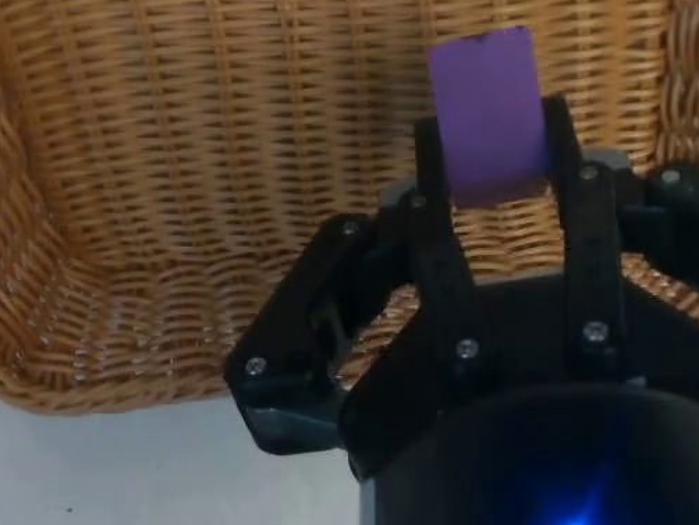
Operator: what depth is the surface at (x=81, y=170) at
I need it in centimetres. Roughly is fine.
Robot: About 33 cm.
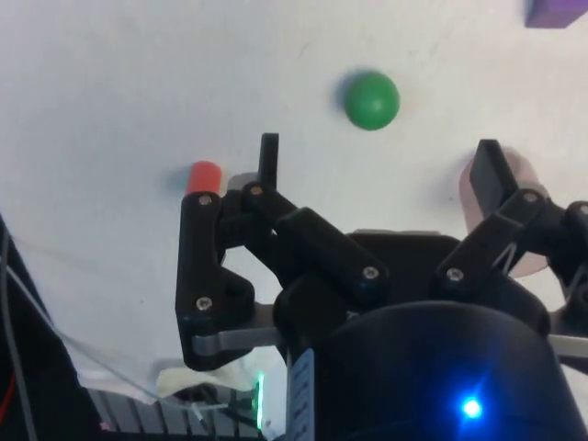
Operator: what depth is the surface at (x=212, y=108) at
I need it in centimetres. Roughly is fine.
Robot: About 47 cm.
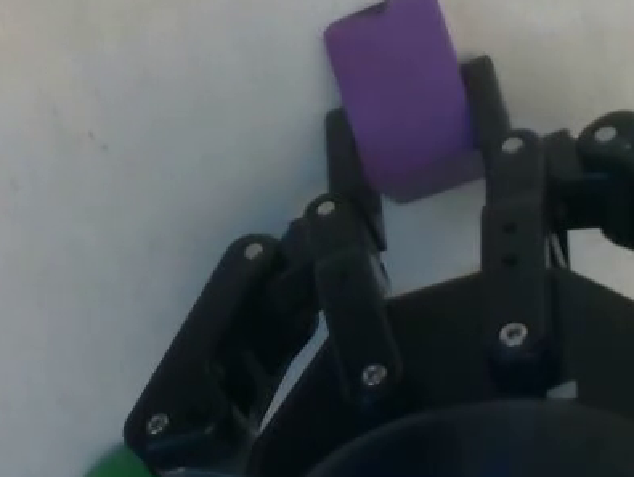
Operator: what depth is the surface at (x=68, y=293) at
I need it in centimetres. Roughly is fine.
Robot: About 29 cm.
